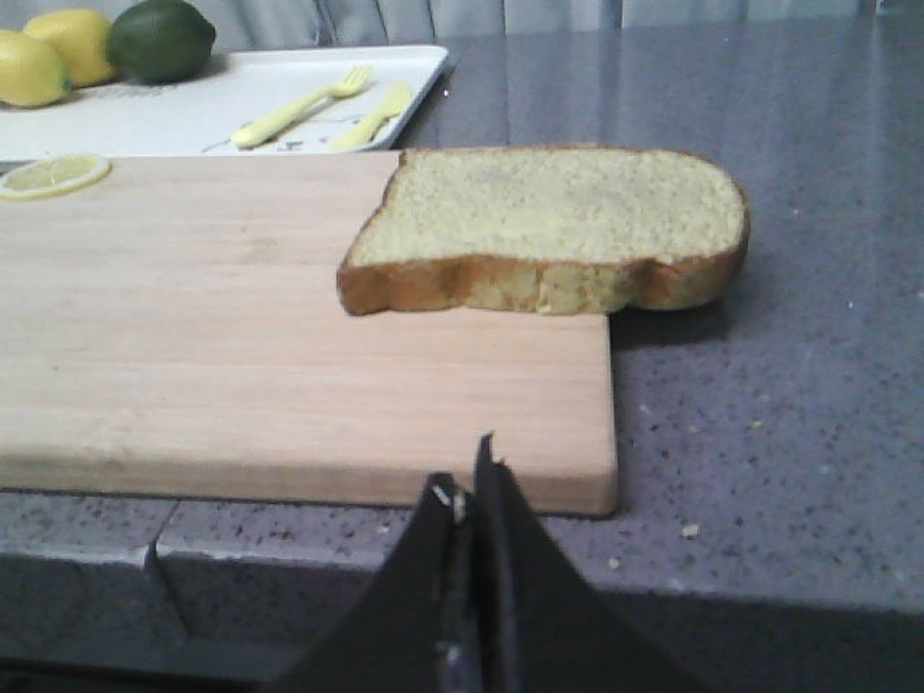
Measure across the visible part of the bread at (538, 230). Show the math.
Actual size ≈ 13.9 cm
Edges: (361, 230), (747, 230)
Apparent size = 747 − 361 = 386 px
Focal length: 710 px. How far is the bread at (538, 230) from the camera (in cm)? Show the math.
Distance from the camera = focal length × actual size / apparent size = 710 × 13.9 / 386 = 25.6 cm
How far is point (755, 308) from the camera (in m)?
0.265
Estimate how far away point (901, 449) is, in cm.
19.8
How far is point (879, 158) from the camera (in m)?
0.377
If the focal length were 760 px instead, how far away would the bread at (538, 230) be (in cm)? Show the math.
Distance from the camera = focal length × actual size / apparent size = 760 × 13.9 / 386 = 27.4 cm
